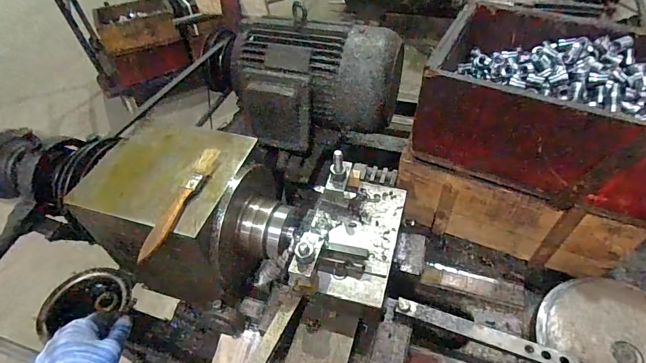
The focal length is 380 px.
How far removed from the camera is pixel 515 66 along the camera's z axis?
1.925ft

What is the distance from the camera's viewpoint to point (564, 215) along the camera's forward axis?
1.824ft

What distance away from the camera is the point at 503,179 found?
1.871 feet

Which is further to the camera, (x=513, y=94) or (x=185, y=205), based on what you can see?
(x=513, y=94)

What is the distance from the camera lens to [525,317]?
1.633 feet

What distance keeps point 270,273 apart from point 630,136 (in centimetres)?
44.5

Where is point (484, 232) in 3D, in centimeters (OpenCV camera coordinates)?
(27.9, 8.8, 65.9)

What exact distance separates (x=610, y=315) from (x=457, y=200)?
0.250 metres

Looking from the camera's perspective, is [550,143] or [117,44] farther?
[117,44]

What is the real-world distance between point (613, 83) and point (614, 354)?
1.169 ft

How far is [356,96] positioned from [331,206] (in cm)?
23.2

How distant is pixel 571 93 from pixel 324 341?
47.1 centimetres

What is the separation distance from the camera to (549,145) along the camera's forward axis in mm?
497

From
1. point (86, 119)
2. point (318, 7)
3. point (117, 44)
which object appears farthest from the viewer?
point (86, 119)

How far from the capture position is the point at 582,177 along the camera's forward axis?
1.632 feet

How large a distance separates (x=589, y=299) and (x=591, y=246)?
0.138m

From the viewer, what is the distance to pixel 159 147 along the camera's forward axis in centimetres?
48.2

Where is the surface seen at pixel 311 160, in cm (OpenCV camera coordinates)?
(-2.3, -4.0, 73.1)

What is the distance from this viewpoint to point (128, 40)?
2021 mm

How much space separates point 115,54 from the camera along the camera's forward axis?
79.84 inches

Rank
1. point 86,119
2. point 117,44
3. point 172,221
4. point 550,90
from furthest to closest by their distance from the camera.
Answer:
1. point 86,119
2. point 117,44
3. point 550,90
4. point 172,221

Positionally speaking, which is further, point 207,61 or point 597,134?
point 207,61

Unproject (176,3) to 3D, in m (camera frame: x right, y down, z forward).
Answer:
(-0.782, -0.948, 2.033)
